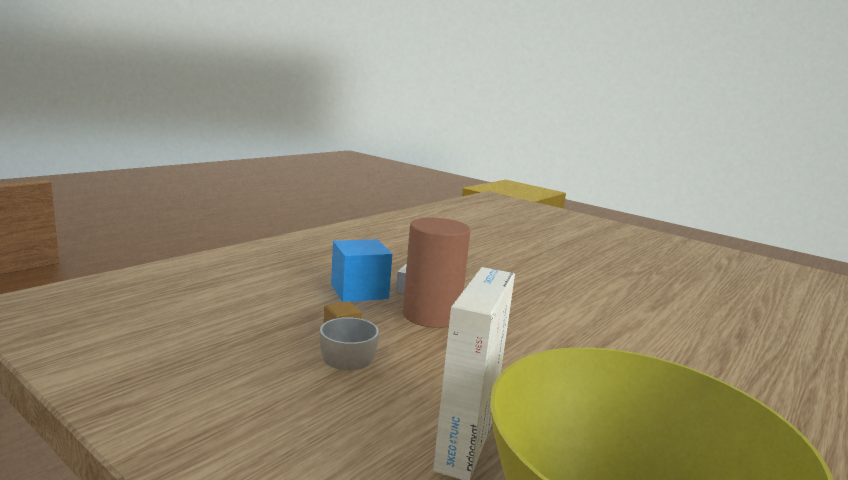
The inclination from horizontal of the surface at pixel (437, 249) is 90 deg.
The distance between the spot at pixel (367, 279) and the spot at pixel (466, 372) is 8.9 inches.
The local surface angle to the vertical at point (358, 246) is 90 deg.
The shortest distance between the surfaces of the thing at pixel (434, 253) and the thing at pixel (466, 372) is 4.3 inches.
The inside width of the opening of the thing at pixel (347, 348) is 1.4 inches.
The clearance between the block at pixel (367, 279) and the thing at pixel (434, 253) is 0.8 inches.
